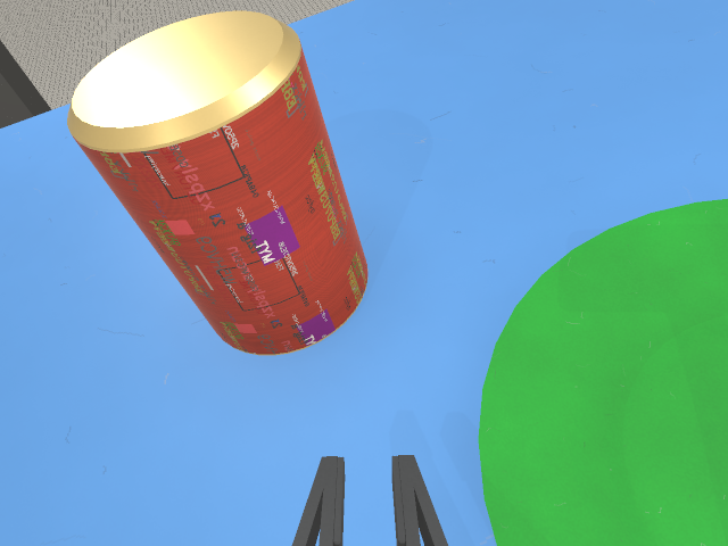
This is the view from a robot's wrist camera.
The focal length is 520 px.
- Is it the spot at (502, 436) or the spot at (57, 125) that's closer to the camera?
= spot at (502, 436)
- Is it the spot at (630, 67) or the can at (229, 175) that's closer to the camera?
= can at (229, 175)
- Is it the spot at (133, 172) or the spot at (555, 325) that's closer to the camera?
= spot at (133, 172)
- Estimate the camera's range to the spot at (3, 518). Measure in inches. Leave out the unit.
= 7.6
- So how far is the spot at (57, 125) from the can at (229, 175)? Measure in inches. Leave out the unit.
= 13.0
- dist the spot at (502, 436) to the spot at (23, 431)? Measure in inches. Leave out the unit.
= 7.6
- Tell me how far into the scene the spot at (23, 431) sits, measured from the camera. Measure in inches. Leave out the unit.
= 8.5
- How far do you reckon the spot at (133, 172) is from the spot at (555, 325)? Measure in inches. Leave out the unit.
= 5.6
